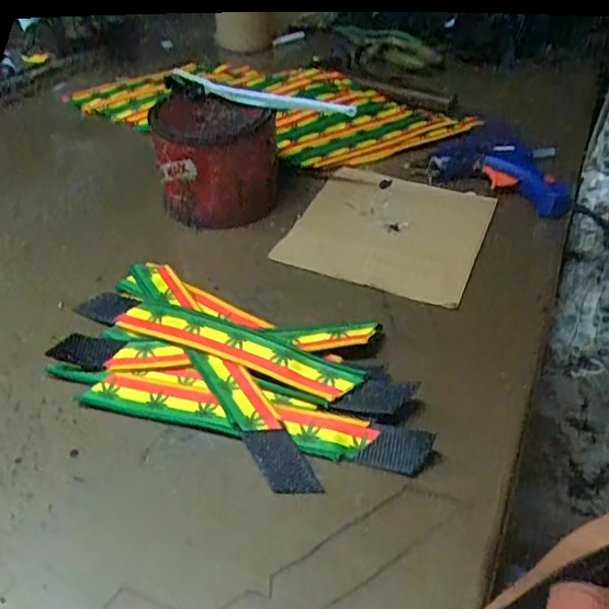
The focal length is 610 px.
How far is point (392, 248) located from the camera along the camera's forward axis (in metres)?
0.51

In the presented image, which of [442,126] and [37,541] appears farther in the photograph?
[442,126]

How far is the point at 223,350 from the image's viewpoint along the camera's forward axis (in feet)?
1.31

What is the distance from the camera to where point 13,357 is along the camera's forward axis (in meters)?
0.42

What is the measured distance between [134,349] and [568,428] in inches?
19.64

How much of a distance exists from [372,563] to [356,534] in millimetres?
17

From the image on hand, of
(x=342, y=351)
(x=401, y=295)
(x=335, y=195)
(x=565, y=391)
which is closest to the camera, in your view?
(x=342, y=351)

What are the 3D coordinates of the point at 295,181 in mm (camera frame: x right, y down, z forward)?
(-8, -112, 559)

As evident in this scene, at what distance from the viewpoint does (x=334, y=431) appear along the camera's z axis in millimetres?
367

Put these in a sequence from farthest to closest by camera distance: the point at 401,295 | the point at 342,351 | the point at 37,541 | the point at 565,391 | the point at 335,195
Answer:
the point at 565,391
the point at 335,195
the point at 401,295
the point at 342,351
the point at 37,541

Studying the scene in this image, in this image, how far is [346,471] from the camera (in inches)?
13.91

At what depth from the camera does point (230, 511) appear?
1.109 ft

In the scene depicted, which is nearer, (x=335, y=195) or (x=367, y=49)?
(x=335, y=195)

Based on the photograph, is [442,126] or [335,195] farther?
[442,126]

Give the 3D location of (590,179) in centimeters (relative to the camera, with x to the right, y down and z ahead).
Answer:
(27.3, -11.9, 58.2)

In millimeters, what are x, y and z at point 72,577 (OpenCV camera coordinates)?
(-117, 138, 309)

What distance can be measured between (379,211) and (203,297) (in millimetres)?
191

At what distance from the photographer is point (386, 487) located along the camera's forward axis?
1.125 feet

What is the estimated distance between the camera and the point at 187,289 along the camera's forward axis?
0.45 metres

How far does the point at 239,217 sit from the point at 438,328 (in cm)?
19.4

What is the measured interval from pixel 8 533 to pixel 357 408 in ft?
0.67

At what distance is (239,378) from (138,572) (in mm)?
127

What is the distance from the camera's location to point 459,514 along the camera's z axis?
1.095ft
